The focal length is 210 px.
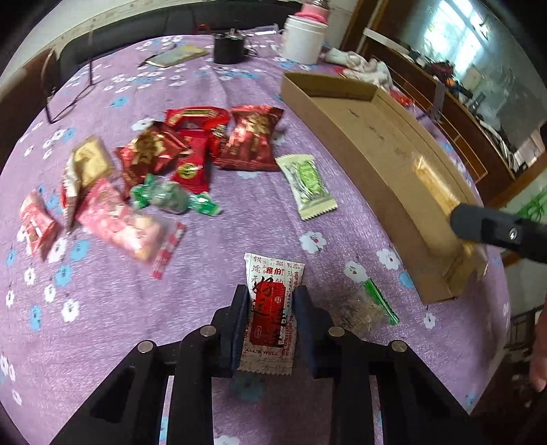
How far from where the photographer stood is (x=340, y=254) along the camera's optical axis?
0.157 meters

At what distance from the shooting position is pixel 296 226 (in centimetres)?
16.0

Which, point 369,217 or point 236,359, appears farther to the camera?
point 369,217

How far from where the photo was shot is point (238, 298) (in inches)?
4.12

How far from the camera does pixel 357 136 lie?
22.5 cm

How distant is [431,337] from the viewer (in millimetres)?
138

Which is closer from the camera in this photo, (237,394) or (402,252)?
(237,394)

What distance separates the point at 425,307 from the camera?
149 mm

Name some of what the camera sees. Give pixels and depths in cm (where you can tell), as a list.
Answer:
- black cup (229, 48)
- red label (268, 314): 11.2 cm
- white jar (304, 38)
- green-and-white packet (306, 185): 15.8 cm
- purple flowered tablecloth (103, 325): 10.0 cm
- green candy (168, 197): 13.3 cm

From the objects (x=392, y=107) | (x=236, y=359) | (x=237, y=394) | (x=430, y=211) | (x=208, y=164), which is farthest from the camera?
(x=392, y=107)

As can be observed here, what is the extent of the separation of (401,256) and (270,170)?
0.140m

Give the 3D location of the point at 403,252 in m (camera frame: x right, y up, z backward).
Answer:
(0.117, -0.015, -0.157)

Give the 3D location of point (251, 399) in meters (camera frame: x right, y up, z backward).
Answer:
(-0.012, -0.102, -0.102)

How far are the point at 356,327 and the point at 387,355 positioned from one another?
7.7 centimetres

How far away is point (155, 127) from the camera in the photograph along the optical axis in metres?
0.141

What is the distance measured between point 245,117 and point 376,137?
18.7cm

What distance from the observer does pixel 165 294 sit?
121 millimetres
